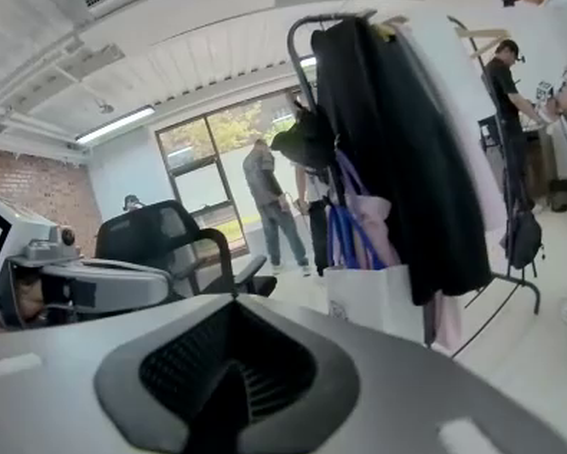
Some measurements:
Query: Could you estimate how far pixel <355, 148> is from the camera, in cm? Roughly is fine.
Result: 58 cm
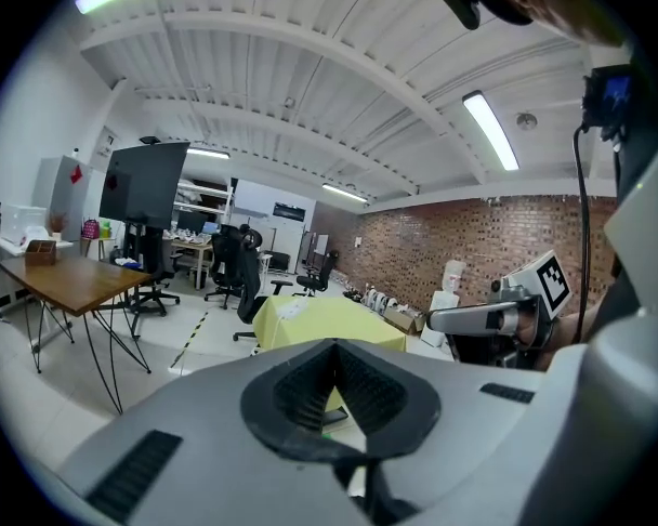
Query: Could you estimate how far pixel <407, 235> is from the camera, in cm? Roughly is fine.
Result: 319 cm
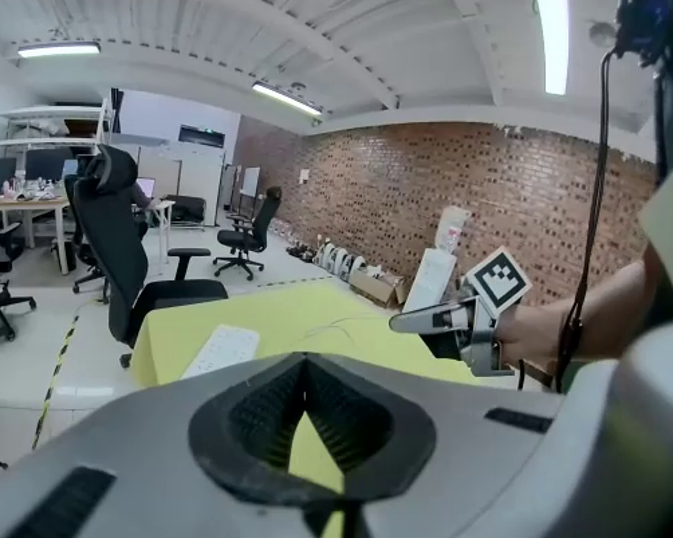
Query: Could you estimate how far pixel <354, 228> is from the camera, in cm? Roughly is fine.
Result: 315 cm
